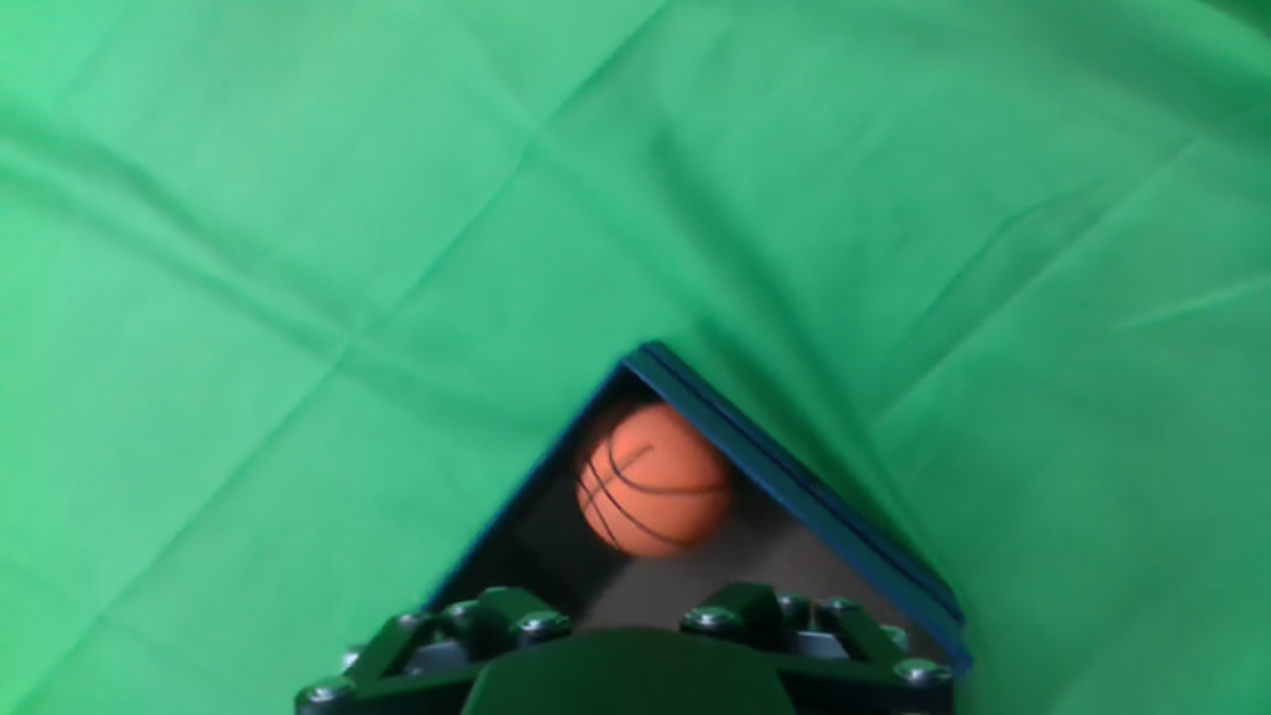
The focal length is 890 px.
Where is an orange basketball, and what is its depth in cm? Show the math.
Location: (656, 493)
Edge pixels: (602, 441), (706, 537)
Span in the image = sqrt((706 - 602)**2 + (537 - 441)**2) = 142 px
Real span ~ 5.1 cm
Distance from the camera = focal length * real span / span in the image = 890 * 5.1 / 142 = 32.0 cm
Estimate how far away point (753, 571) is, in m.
0.367
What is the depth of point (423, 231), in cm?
38.8
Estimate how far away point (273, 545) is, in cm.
40.7
